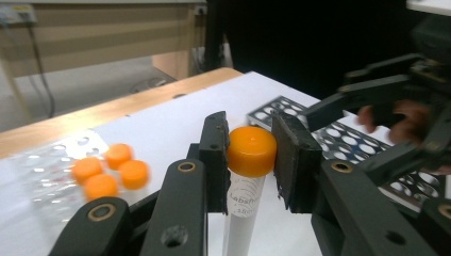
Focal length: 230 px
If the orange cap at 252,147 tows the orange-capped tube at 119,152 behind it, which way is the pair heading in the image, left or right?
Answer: Right
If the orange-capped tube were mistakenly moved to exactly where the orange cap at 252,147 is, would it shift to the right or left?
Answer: Right
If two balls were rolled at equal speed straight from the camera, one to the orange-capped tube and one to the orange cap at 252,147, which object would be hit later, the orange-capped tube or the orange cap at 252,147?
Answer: The orange-capped tube
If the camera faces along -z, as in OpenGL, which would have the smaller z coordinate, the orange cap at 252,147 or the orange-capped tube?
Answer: The orange-capped tube
